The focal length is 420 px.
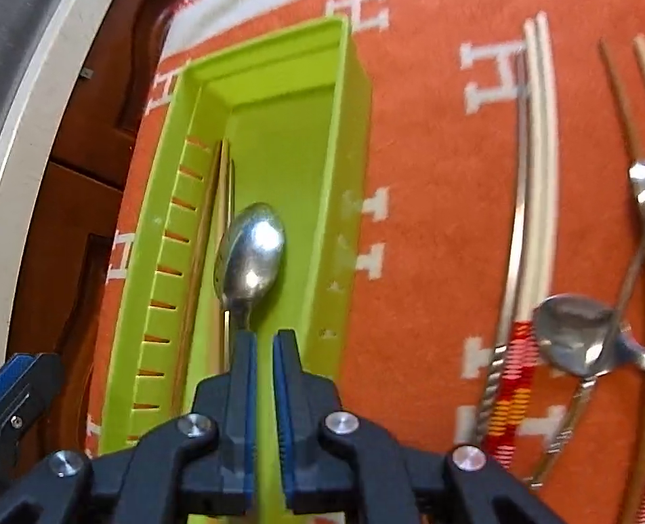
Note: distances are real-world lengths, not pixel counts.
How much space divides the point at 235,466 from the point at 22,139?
31.7cm

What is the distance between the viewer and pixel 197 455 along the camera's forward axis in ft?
0.24

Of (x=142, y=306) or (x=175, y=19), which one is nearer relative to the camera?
(x=142, y=306)

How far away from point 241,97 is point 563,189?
199 mm

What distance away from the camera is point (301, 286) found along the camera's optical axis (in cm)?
20.8

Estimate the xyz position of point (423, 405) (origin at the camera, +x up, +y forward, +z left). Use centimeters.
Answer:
(-6.1, 16.8, -4.5)

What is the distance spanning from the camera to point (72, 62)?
287 millimetres

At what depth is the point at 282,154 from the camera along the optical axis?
23.3 centimetres

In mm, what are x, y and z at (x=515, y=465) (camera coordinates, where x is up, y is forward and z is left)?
(-83, 142, -82)

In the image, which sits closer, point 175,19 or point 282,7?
point 282,7

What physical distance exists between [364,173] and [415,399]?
0.363 feet

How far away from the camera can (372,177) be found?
205 millimetres

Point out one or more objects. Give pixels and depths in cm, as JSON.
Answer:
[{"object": "cloth", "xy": [448, 201], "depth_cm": 18.3}, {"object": "tray", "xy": [353, 147], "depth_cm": 18.8}]

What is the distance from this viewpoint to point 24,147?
0.26m

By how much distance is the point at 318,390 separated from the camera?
97 millimetres

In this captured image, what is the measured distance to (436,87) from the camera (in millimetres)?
196

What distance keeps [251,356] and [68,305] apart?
0.30 m
